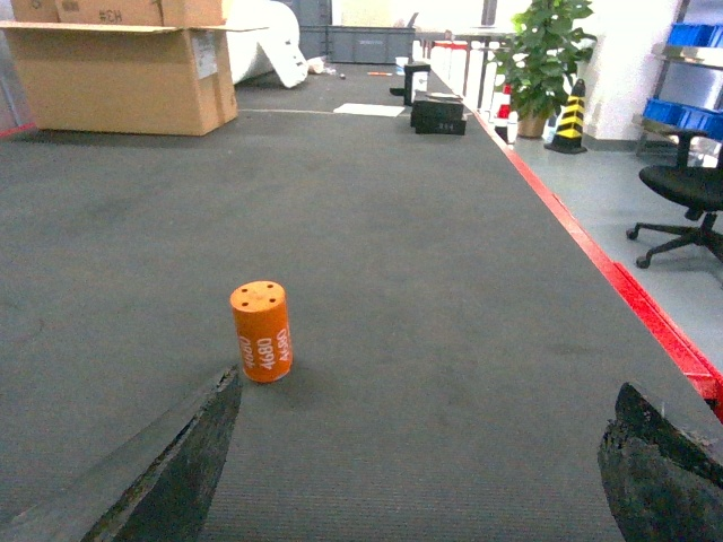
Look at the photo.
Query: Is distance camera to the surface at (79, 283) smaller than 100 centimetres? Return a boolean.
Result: true
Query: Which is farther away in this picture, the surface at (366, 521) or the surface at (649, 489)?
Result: the surface at (366, 521)
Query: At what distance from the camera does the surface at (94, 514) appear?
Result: 6.1 centimetres
